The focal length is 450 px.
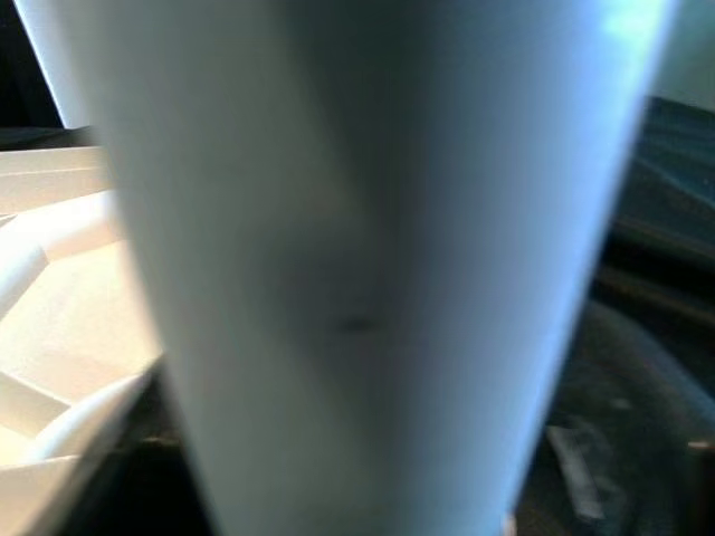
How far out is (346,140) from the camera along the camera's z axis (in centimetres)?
8.1

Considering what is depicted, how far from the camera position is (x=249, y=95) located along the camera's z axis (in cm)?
8.5

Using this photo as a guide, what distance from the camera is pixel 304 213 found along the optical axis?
8.0cm

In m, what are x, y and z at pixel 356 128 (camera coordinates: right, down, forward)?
(0.000, -0.024, 0.083)

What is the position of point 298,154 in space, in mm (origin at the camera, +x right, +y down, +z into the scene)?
(-10, -19, 81)

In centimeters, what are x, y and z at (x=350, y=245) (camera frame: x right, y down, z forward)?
(-0.1, -0.3, 7.9)

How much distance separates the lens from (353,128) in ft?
0.27

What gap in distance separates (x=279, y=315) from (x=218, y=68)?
49 mm

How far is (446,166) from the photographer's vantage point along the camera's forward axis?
0.339 feet

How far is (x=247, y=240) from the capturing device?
8.5 cm

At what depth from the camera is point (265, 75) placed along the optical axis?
0.279ft

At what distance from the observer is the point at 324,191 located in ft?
0.26

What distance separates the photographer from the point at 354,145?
8.1 cm
